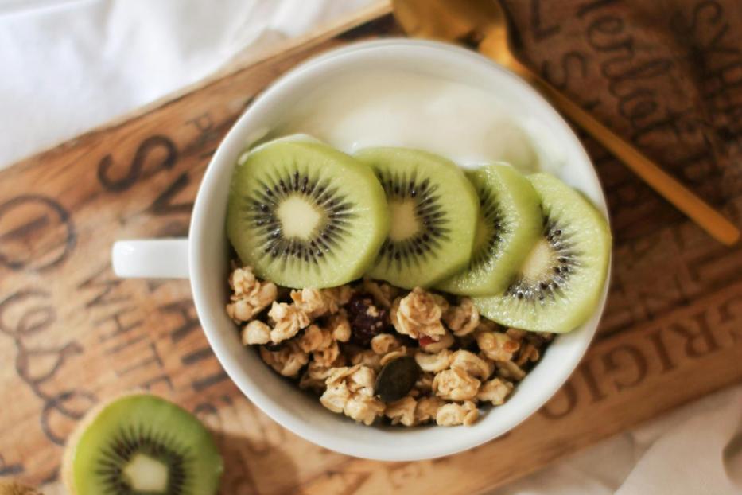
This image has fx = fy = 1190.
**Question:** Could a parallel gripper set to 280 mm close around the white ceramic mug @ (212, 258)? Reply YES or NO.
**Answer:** YES.

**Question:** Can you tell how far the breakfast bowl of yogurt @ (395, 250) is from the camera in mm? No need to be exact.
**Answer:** 357 mm.

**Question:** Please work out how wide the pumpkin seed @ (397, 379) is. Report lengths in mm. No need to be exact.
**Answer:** 10 mm.

